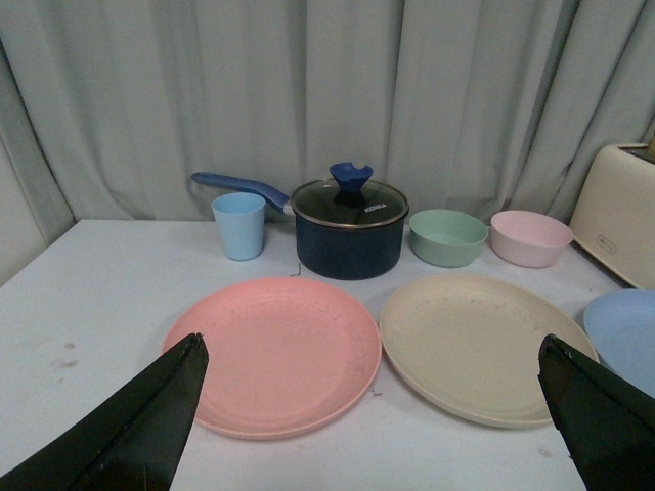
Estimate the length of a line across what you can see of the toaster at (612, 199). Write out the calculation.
True size ~ 18.9 cm
Edge pixels: (612, 145), (612, 271)
Size in the image = 271 - 145 = 126 px
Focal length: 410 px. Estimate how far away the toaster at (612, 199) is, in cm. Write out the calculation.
Depth = focal length * true size / size in the image = 410 * 18.9 / 126 = 61.5 cm
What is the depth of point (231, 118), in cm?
59.1
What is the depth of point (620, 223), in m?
0.575
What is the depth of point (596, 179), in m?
0.624
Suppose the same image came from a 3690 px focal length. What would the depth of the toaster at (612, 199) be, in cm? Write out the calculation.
Depth = focal length * true size / size in the image = 3690 * 18.9 / 126 = 553.5 cm
